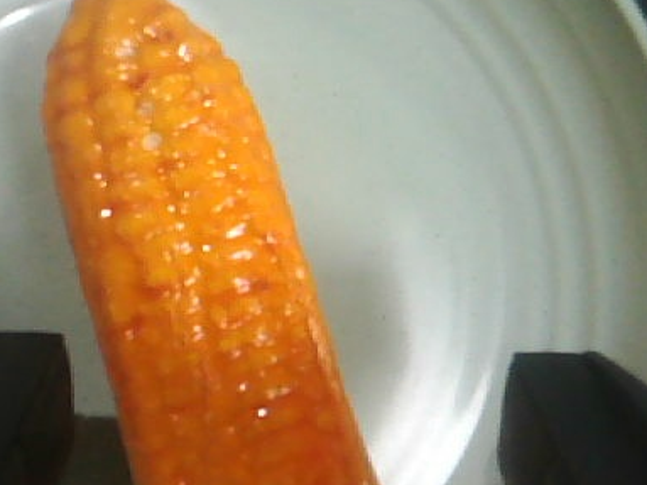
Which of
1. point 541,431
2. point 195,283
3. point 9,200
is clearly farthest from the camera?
point 9,200

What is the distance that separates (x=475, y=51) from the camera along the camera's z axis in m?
0.17

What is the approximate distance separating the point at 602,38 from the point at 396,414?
8.3 centimetres

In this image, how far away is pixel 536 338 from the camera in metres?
0.17

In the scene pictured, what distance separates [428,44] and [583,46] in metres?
0.03

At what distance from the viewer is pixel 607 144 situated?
164mm

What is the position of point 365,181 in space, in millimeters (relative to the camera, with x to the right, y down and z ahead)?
(8, -12, 167)

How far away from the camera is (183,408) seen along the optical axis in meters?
0.12

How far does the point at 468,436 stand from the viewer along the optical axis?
0.552 ft

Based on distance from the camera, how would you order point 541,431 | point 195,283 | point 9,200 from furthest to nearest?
point 9,200
point 195,283
point 541,431

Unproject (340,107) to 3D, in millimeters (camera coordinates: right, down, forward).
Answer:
(3, -27, 166)

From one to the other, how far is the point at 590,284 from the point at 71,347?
0.10 metres

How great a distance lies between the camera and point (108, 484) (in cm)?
15.4

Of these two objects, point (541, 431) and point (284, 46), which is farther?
point (284, 46)

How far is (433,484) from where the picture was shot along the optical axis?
16.7cm

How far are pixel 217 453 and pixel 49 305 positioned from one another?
5.5 cm

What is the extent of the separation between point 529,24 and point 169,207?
8.7 cm

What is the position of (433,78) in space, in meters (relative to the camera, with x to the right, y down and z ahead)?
(0.022, -0.033, 0.168)

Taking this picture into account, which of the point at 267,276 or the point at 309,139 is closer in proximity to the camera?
the point at 267,276

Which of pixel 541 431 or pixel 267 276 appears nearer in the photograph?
pixel 541 431

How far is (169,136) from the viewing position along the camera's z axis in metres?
0.12

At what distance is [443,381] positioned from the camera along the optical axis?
0.552ft

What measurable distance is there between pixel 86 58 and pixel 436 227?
0.261ft
